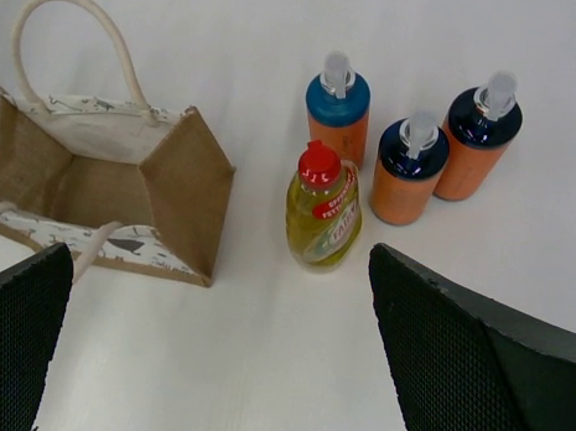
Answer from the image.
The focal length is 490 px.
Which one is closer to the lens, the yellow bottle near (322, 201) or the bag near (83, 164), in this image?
the yellow bottle

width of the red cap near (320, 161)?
29 mm

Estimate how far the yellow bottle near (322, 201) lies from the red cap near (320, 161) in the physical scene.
39 mm

